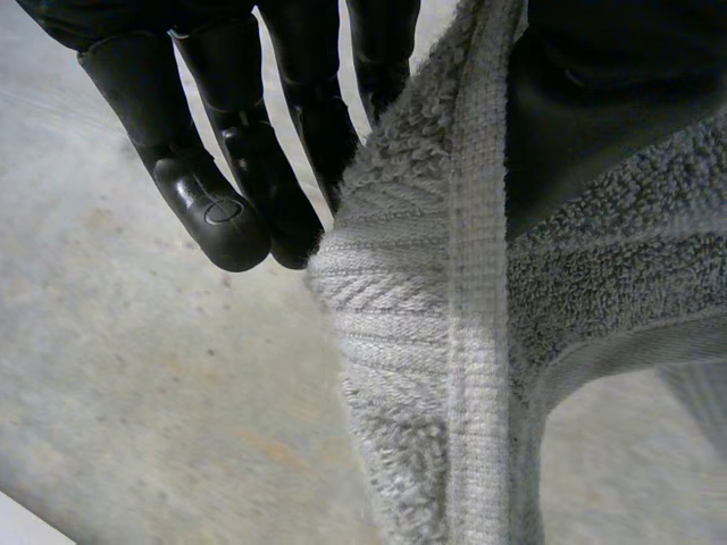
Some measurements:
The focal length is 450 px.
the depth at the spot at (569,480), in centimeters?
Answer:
The camera is 51.0 centimeters from the spot at (569,480).
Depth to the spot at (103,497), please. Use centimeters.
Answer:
Approximately 59.7 centimeters.
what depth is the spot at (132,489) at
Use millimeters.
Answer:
Maybe 594 millimeters.
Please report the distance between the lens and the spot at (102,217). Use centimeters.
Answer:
Maybe 70.9 centimeters.
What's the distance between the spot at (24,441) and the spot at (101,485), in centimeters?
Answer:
They're about 14.4 centimeters apart.
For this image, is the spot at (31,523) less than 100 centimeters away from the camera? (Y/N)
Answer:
Y
